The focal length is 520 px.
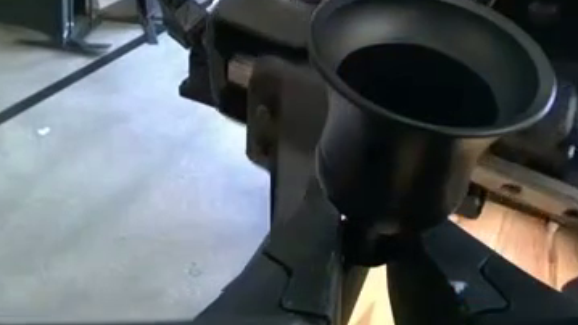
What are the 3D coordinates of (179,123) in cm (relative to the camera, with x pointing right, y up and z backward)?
(-46.5, 17.2, -225.8)

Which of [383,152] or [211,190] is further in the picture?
[211,190]

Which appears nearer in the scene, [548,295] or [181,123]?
[548,295]

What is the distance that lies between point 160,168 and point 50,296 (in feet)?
2.045

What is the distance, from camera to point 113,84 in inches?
96.54

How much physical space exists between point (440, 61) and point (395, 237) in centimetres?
2.9

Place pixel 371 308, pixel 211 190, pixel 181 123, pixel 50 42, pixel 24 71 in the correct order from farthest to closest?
pixel 50 42
pixel 24 71
pixel 181 123
pixel 211 190
pixel 371 308

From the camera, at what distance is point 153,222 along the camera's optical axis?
178.7 cm

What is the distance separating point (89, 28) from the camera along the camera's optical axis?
2.838m

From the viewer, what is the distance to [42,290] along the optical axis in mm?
1543

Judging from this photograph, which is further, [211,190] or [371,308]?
[211,190]

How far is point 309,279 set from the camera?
68 mm

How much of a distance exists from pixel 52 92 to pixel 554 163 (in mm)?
2471

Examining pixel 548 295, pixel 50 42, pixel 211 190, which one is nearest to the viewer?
pixel 548 295

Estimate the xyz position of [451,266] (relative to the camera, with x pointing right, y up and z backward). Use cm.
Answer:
(2.2, -1.4, -7.0)

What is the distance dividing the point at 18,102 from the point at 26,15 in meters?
0.698

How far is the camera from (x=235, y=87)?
0.170 meters

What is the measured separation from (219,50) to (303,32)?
0.028 m

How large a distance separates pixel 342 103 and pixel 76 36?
9.723 feet

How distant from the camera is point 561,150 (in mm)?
147

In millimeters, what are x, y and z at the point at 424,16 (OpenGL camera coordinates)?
(22, 24, -84)

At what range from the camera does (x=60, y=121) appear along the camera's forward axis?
218.2 cm

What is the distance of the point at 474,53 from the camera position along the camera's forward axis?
8.2 centimetres
